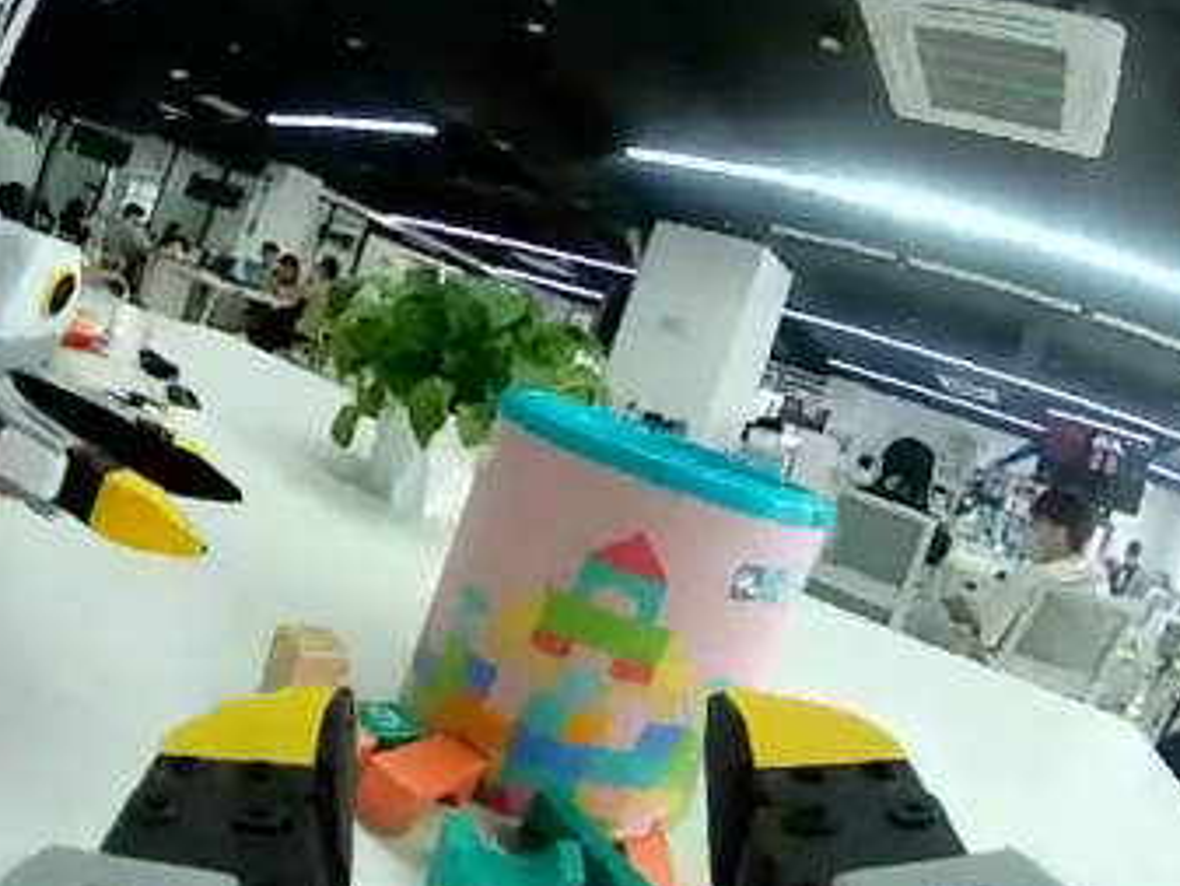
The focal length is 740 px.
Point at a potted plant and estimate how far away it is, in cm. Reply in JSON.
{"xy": [425, 348], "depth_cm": 80.3}
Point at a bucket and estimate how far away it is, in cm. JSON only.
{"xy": [628, 562], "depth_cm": 31.9}
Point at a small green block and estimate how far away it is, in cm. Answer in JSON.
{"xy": [519, 884], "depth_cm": 24.7}
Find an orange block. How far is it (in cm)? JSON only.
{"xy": [425, 772], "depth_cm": 29.6}
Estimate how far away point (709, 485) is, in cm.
31.5
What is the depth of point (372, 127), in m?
5.503
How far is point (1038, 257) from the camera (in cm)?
370.8
